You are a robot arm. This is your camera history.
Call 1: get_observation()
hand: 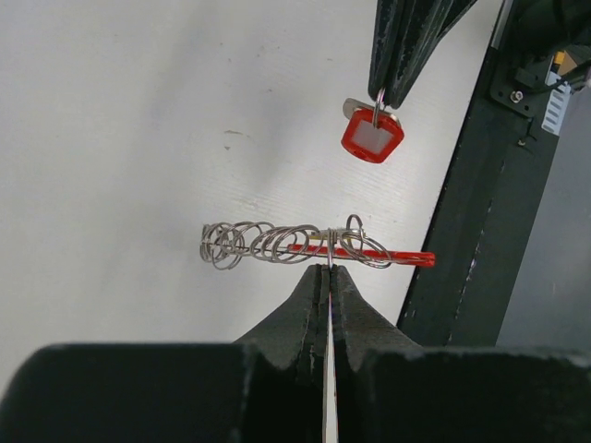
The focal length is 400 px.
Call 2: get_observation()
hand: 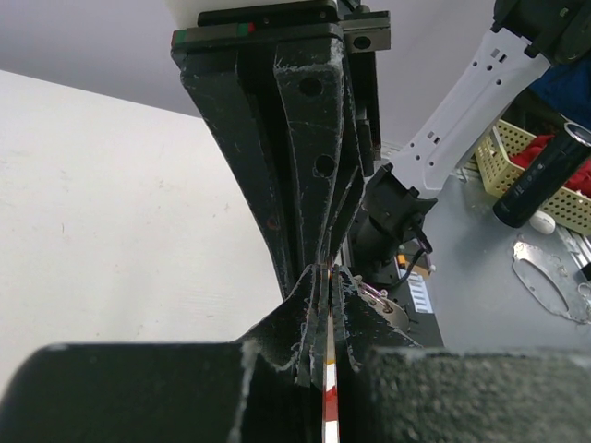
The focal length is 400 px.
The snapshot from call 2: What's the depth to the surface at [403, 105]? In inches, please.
Maybe 31.2 in.
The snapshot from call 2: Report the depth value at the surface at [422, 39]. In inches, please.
About 27.5 in.
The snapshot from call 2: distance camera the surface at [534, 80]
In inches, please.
The surface at [534, 80] sits about 15.6 in away.
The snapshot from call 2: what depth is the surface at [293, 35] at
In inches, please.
About 5.2 in.
